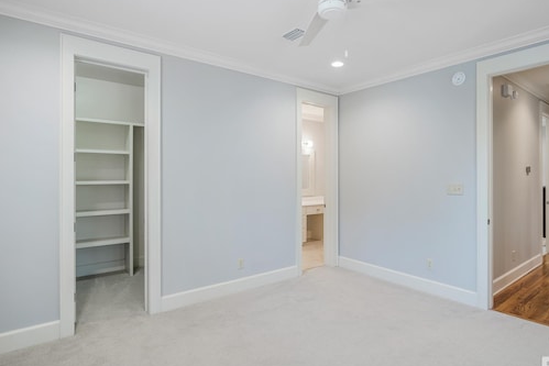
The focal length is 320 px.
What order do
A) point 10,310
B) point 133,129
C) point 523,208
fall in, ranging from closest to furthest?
point 10,310 < point 523,208 < point 133,129

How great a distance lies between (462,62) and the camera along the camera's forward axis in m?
3.26

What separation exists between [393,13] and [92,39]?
2.51 meters

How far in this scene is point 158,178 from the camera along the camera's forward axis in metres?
3.21

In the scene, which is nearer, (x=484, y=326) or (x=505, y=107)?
(x=484, y=326)

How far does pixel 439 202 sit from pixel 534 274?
2081 mm

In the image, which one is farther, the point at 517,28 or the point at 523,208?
the point at 523,208

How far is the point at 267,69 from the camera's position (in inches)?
154

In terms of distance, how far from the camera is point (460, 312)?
2.98 meters

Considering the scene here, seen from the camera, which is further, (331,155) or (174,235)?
(331,155)

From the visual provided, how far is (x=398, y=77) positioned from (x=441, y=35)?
104 cm

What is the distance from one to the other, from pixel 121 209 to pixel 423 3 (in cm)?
444

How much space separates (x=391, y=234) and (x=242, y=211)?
1.90 metres

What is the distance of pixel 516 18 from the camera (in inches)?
97.8

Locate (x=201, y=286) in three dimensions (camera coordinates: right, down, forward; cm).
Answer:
(-76, 111, 346)

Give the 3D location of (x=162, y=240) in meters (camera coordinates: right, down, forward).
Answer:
(-1.09, 0.57, 3.24)

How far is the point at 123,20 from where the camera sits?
281cm

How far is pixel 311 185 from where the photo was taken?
6787mm

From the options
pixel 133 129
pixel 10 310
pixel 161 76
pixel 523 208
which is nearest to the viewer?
pixel 10 310

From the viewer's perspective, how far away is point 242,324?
2890 mm

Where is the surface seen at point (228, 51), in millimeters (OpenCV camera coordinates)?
(-459, -1345, 3386)

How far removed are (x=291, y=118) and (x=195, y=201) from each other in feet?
5.47

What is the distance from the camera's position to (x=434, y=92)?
3528 millimetres
